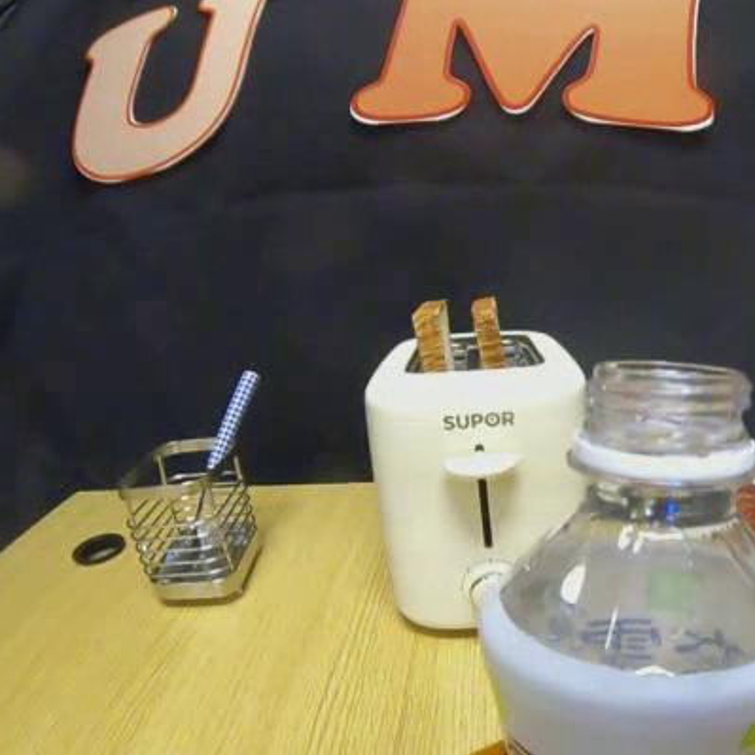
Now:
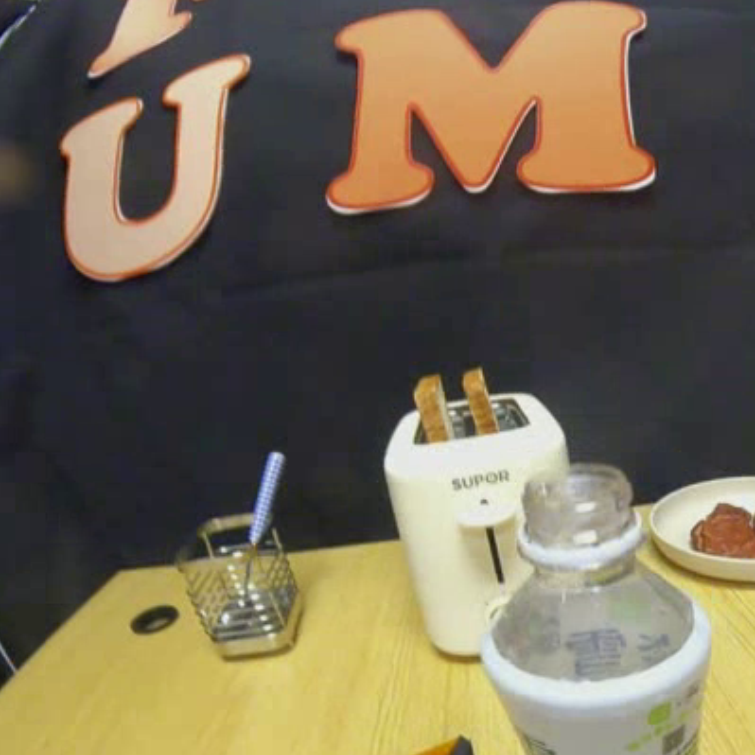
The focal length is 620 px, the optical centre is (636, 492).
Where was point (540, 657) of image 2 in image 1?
moved
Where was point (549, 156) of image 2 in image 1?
[600, 86]
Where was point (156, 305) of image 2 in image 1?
[153, 211]
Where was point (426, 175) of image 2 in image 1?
[463, 91]
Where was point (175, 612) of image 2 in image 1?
[120, 543]
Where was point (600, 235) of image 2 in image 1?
[644, 177]
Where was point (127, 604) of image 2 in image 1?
[73, 530]
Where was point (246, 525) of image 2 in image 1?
[206, 450]
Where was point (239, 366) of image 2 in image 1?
[230, 281]
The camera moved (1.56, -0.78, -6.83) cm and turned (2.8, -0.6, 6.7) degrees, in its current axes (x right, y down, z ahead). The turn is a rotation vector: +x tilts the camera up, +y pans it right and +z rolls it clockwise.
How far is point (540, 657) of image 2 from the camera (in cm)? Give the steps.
Same point in image 1: it moved, so can't triangulate
Depth by eye ≈ 13.7 cm
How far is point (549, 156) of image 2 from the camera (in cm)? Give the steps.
Same point in image 1: (600, 86)
Lens distortion: too large to triangulate
Depth by eye ≈ 57.2 cm
